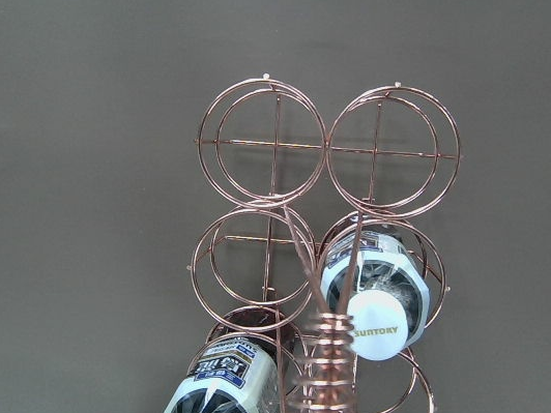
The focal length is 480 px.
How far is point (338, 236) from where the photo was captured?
0.36m

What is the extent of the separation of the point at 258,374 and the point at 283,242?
0.14 meters

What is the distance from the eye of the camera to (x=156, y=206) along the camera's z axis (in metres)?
0.45

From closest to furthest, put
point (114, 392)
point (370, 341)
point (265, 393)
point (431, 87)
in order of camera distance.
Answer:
point (370, 341) < point (265, 393) < point (431, 87) < point (114, 392)

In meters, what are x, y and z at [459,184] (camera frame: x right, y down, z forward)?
(0.167, -0.020, 0.438)

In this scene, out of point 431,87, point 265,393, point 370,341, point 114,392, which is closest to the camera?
point 370,341

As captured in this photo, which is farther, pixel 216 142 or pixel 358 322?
pixel 216 142

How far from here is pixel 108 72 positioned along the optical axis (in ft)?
1.46

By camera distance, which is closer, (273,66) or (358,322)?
(358,322)

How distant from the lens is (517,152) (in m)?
0.43

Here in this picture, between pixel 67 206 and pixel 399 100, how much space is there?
32.2 cm

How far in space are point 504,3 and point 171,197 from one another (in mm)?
348

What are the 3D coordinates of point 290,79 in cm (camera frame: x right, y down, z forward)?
(1.4, -11.6, 43.7)

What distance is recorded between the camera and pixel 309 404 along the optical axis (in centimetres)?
21.2

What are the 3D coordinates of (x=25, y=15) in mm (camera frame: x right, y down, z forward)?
(-231, -177, 443)

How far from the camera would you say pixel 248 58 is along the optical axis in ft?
1.44

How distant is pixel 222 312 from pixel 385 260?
22.1 cm

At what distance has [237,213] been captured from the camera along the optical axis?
440 millimetres

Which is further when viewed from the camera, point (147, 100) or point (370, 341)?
point (147, 100)

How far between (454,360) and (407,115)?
9.11 inches

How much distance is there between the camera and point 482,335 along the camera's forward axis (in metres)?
0.45

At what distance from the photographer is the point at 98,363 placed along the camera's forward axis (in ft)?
1.53

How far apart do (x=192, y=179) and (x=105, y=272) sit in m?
0.12
